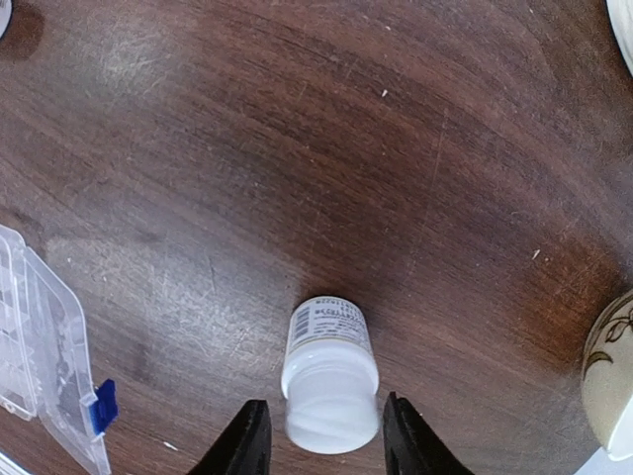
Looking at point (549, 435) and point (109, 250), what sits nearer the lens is point (109, 250).
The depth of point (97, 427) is 12 cm.
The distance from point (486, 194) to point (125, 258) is 16 cm.
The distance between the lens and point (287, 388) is 10 cm.
